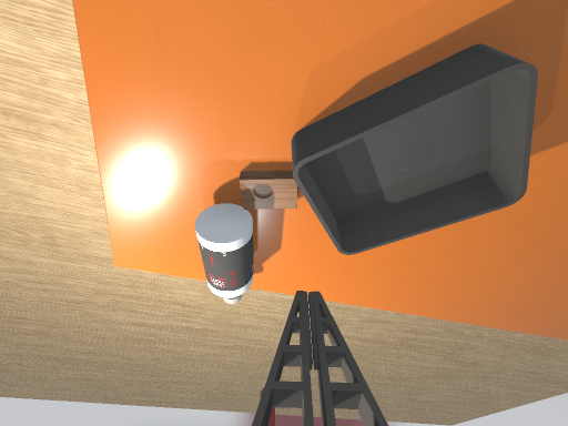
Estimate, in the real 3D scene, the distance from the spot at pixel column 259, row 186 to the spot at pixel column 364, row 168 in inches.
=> 4.7
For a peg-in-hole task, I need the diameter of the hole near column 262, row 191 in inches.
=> 0.9
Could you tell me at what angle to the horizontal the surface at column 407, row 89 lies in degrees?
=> 90
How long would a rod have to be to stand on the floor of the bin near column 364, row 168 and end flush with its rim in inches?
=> 2.0
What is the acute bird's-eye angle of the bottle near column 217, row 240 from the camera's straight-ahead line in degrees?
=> 4
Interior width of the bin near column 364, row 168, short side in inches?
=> 5.5
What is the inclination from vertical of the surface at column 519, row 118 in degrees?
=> 0
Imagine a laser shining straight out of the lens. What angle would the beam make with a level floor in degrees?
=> 47
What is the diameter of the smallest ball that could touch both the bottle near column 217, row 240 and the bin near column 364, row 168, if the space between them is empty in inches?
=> 3.0
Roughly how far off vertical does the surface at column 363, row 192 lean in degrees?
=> 90
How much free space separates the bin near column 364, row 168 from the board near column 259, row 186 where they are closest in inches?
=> 0.3
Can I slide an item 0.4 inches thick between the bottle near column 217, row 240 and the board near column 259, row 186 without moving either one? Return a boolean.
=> false
